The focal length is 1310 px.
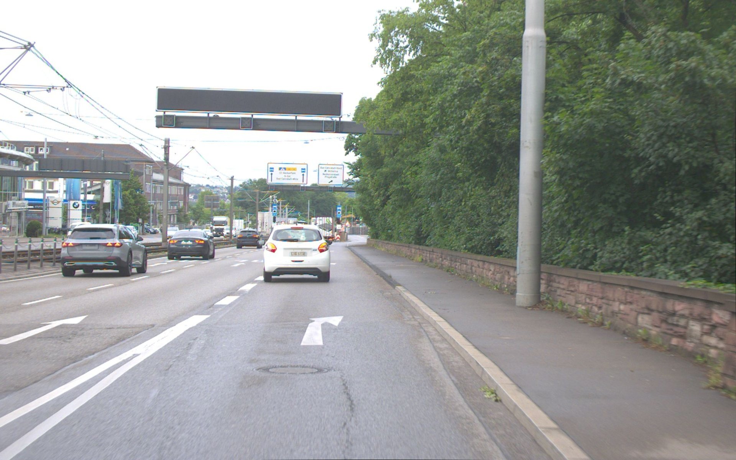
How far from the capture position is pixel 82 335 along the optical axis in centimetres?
1576

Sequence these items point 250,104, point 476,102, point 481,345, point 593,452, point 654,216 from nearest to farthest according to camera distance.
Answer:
point 593,452 < point 481,345 < point 654,216 < point 476,102 < point 250,104

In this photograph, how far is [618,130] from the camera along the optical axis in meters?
19.3

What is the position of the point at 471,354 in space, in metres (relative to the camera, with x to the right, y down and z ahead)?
(1.11, 1.34, 13.70)

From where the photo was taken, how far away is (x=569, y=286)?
20.2 metres

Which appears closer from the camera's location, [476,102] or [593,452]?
[593,452]

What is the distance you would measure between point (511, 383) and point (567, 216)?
11605mm

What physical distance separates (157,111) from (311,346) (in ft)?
132

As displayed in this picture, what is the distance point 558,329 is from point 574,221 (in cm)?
703

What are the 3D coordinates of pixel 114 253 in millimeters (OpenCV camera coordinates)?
(-6745, 754, 35217)

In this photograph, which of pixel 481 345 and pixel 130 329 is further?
pixel 130 329

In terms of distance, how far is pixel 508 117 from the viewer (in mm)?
25513

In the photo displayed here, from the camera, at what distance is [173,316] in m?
19.2

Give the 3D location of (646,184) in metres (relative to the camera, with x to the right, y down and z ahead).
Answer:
(4.07, -0.60, 19.08)

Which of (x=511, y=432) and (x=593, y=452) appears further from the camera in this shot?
(x=511, y=432)

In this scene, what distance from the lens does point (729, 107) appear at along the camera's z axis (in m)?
19.2

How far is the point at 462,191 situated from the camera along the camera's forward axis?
139 feet

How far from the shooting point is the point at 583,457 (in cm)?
775

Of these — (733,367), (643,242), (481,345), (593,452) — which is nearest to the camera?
(593,452)

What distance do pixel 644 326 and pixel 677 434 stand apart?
6.74 meters

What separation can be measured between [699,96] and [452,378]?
22.3 feet

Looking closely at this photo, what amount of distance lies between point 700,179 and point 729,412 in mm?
9543

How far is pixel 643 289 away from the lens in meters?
15.3
